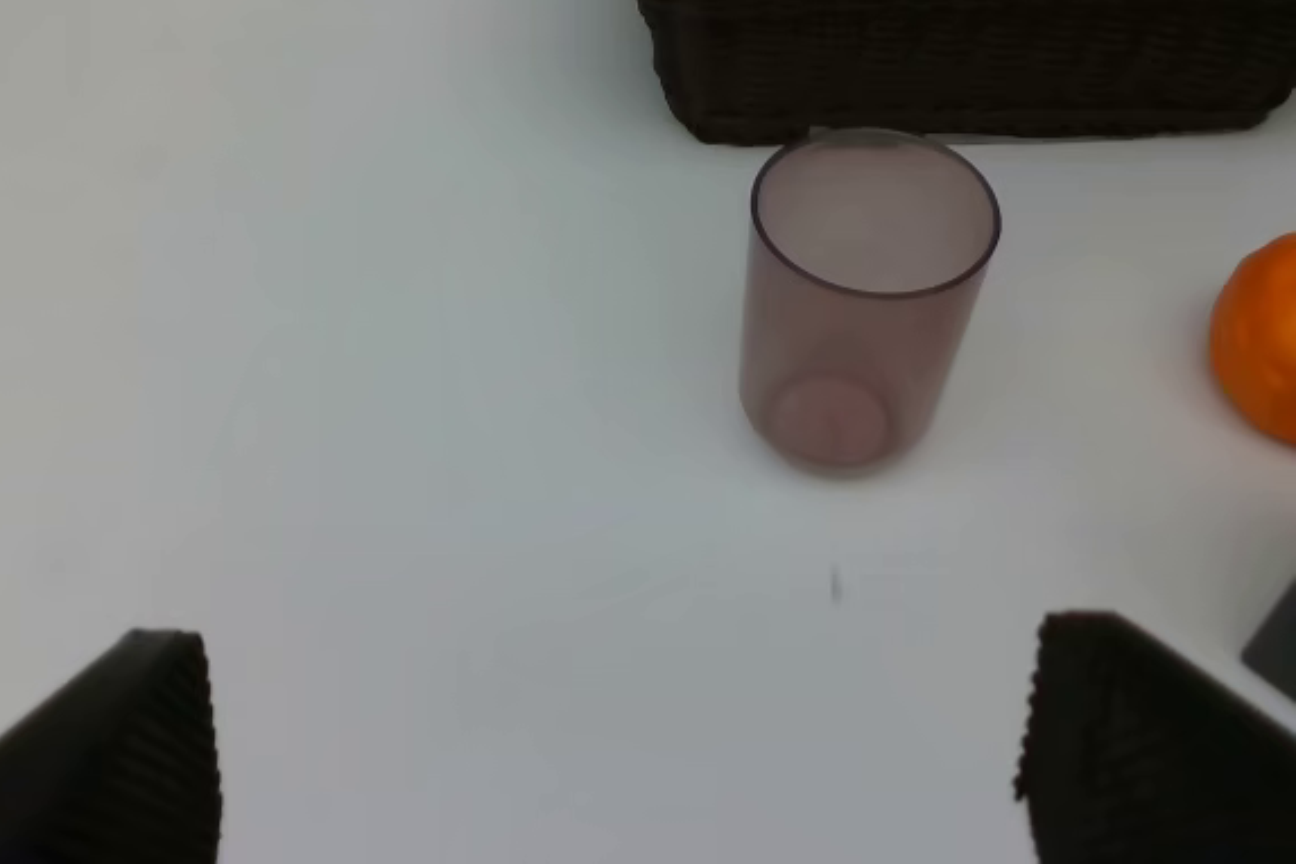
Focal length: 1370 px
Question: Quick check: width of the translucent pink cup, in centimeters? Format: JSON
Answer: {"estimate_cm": 6.3}

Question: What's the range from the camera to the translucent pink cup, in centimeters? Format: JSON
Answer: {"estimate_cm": 40.7}

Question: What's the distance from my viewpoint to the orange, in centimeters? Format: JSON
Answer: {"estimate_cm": 43.4}

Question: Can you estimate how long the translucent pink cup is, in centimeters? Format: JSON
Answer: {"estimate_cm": 10.3}

